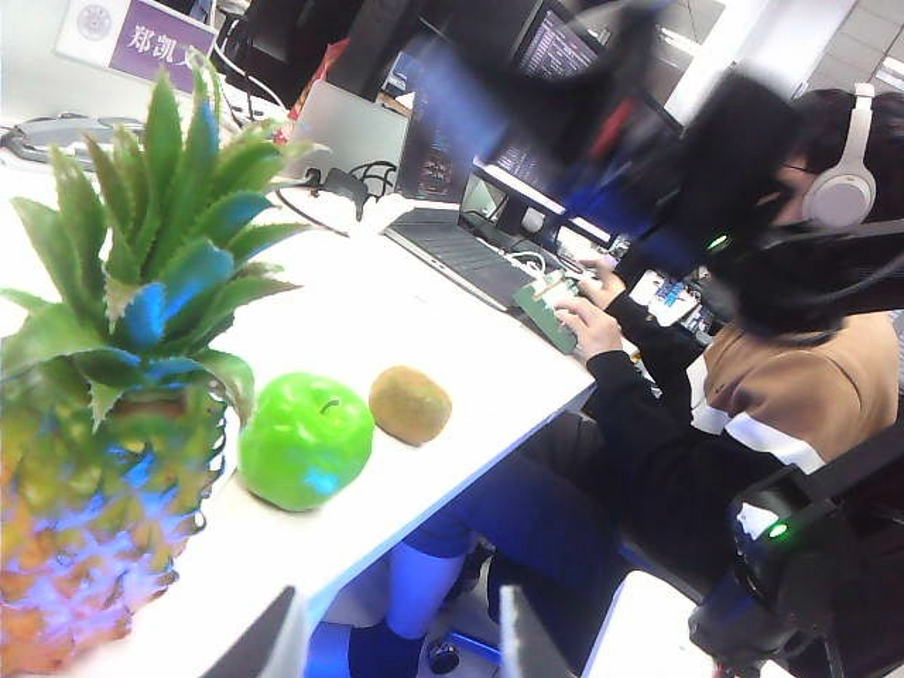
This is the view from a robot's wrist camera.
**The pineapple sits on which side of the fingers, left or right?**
left

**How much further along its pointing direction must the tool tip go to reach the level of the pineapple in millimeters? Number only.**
98

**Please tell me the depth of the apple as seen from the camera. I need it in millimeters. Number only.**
358

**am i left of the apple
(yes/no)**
no

